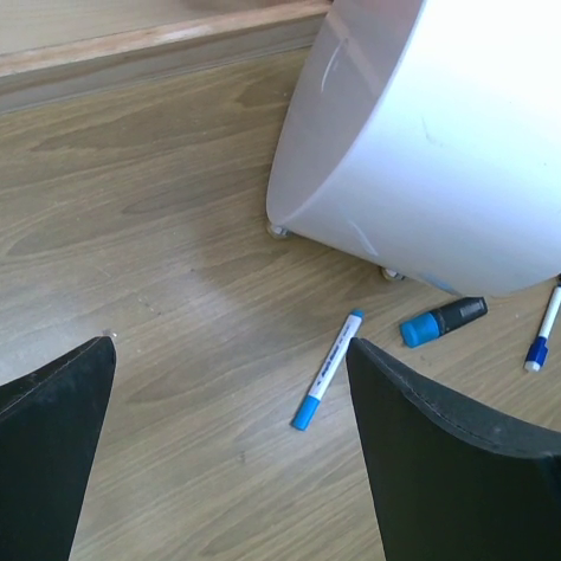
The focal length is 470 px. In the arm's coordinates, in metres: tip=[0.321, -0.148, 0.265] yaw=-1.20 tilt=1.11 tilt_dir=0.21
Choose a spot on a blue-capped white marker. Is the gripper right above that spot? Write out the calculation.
Blue-capped white marker: pixel (302, 419)
Where the gripper would land: (148, 372)
Offset right in the image: about 0.134 m
Offset up in the image: about -0.039 m
Image right, in the arm's axes = (cos(yaw), sin(yaw)) = (cos(-1.20), sin(-1.20)) = (0.362, -0.932)
Image up, in the arm's axes = (-sin(yaw), cos(yaw)) = (0.932, 0.362)
Move = offset right * image right + offset up * image up = 0.134 * (0.362, -0.932) + (-0.039) * (0.932, 0.362) = (0.012, -0.139) m
Target = tip + move = (0.321, -0.148) + (0.012, -0.139) = (0.333, -0.287) m
Distance to move = sqrt(0.012^2 + (-0.139)^2) = 0.140 m
Lined up (within 0.02 m)? 0.140 >= 0.02, so no
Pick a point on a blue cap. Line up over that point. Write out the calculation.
Blue cap: pixel (420, 330)
Where the gripper would land: (148, 372)
Offset right in the image: about 0.254 m
Offset up in the image: about 0.042 m
Image right, in the arm's axes = (cos(yaw), sin(yaw)) = (cos(-1.20), sin(-1.20)) = (0.362, -0.932)
Image up, in the arm's axes = (-sin(yaw), cos(yaw)) = (0.932, 0.362)
Move = offset right * image right + offset up * image up = 0.254 * (0.362, -0.932) + 0.042 * (0.932, 0.362) = (0.131, -0.222) m
Target = tip + move = (0.321, -0.148) + (0.131, -0.222) = (0.452, -0.370) m
Distance to move = sqrt(0.131^2 + (-0.222)^2) = 0.258 m
Already lined up (within 0.02 m)? 0.258 >= 0.02, so no
